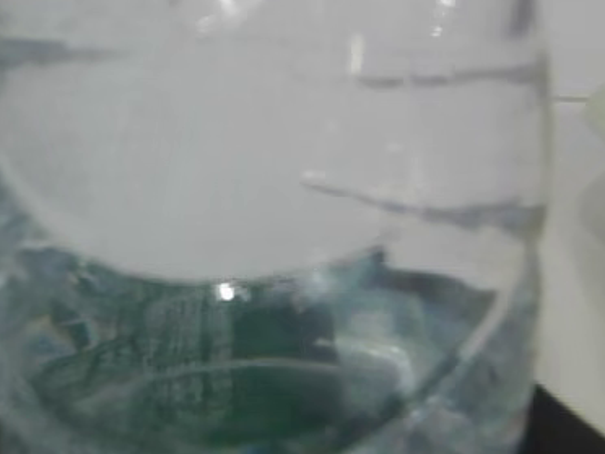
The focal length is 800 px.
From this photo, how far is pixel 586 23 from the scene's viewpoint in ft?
1.22

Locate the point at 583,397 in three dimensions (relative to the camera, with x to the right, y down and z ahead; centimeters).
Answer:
(6.7, 4.1, 20.4)

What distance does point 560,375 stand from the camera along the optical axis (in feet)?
0.69

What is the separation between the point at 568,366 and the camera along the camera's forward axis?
0.21 meters

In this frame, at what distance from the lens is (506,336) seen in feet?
0.71

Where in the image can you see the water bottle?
(257, 119)

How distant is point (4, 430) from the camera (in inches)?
3.40

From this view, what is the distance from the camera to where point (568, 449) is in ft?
0.27

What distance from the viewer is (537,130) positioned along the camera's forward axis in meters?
0.30

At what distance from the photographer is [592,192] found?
26.9 cm
